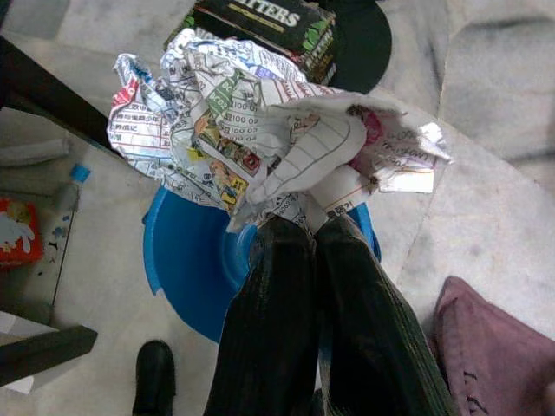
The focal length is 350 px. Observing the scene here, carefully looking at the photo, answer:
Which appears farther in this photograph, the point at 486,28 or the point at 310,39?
the point at 486,28

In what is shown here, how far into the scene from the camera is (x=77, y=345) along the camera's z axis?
1.981 feet

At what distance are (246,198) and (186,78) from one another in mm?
42

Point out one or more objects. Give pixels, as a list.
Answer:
- blue bucket (186,260)

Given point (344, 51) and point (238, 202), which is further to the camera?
point (344, 51)

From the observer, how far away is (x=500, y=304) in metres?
0.60

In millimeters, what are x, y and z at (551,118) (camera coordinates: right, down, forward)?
(507, -162, 643)

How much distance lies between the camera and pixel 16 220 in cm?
63.4

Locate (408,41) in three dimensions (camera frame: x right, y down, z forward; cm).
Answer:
(25.7, -32.2, 68.0)

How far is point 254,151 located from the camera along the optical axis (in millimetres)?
89

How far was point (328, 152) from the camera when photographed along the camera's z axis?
76 millimetres

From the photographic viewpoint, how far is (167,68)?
10.8 centimetres

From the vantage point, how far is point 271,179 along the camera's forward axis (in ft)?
0.27

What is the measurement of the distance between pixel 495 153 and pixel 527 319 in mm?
293

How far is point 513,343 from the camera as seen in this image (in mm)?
579

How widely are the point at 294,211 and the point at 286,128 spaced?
21 millimetres

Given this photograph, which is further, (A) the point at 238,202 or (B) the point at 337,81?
(B) the point at 337,81

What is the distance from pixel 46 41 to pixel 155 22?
25.8 centimetres
